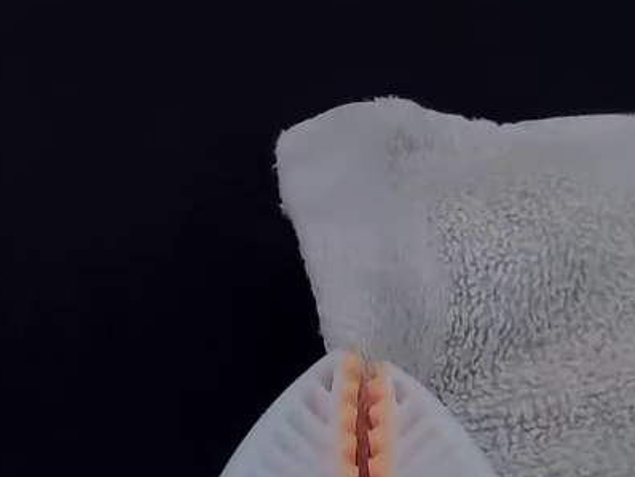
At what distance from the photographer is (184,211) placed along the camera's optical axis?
8.46 inches

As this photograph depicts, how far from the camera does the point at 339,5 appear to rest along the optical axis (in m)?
0.243

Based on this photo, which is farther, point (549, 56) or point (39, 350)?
point (549, 56)

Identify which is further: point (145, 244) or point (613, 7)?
point (613, 7)

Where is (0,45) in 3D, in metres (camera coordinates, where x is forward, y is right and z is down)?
(0.235, -0.093, -0.056)

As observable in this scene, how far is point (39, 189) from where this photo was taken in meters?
0.216

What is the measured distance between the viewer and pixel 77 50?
0.235 m

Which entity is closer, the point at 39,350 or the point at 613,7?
the point at 39,350

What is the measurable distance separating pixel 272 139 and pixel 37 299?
0.072 meters

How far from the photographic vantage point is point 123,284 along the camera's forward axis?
0.677 feet

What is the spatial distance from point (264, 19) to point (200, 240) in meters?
0.069

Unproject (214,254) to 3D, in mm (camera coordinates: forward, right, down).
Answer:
(211, -25, 4)

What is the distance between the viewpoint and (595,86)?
0.235m

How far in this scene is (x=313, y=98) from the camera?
230 millimetres

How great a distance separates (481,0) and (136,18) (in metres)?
0.100

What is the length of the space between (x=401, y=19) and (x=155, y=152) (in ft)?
0.258

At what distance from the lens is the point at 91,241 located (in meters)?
0.211

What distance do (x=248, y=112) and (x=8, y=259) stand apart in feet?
0.240

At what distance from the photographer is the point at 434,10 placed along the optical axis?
0.801ft

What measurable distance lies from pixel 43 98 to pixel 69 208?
3.6 cm

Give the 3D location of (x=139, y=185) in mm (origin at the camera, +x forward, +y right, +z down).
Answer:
(217, -45, -13)
